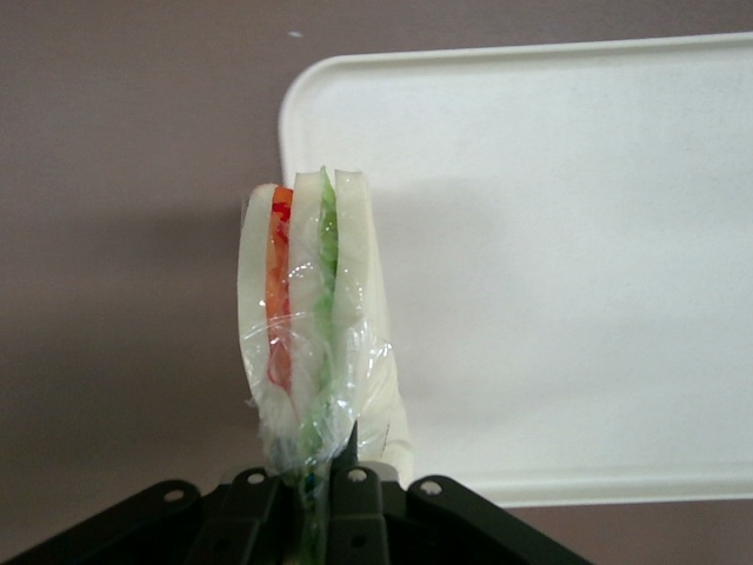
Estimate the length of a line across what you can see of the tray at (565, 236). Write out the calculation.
Actual size ≈ 27.5 cm
Edges: (514, 48), (531, 505)
Size in the image = √((531 - 514)² + (505 - 48)²) = 457 px
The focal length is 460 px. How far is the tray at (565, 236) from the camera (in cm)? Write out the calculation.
Distance from the camera = focal length · actual size / size in the image = 460 · 27.5 / 457 = 27.7 cm
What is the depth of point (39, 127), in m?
0.24
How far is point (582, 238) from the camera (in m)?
0.25
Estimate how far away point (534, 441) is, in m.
0.29
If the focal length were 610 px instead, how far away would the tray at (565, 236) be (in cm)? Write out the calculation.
Distance from the camera = focal length · actual size / size in the image = 610 · 27.5 / 457 = 36.7 cm
